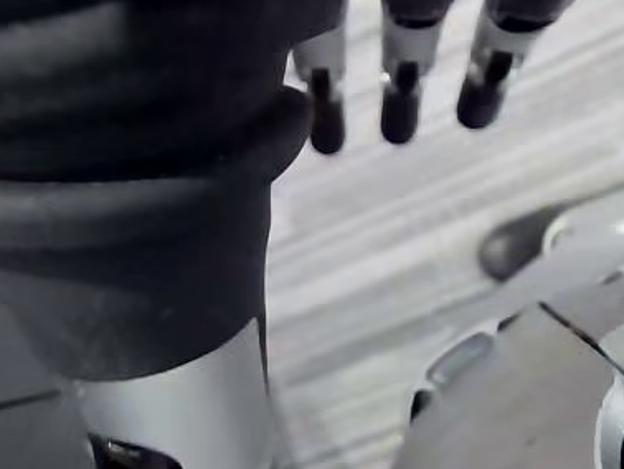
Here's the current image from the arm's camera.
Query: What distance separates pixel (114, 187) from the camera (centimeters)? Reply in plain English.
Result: In camera coordinates, pixel (114, 187) has a depth of 5.7 cm.
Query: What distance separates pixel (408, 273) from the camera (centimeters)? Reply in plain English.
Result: In camera coordinates, pixel (408, 273) has a depth of 58.1 cm.
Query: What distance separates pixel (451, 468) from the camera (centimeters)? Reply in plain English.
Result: In camera coordinates, pixel (451, 468) has a depth of 10.3 cm.
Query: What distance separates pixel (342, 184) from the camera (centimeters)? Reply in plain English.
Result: In camera coordinates, pixel (342, 184) has a depth of 61.1 cm.
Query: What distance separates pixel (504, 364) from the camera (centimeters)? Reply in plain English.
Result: In camera coordinates, pixel (504, 364) has a depth of 13.8 cm.
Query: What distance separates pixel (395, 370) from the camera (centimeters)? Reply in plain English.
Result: In camera coordinates, pixel (395, 370) has a depth of 58.3 cm.
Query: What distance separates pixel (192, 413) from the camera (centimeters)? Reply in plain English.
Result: Looking through the camera, pixel (192, 413) is about 7.8 cm away.
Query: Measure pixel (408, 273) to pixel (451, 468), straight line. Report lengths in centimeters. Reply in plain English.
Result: The distance of pixel (408, 273) from pixel (451, 468) is about 48.6 cm.
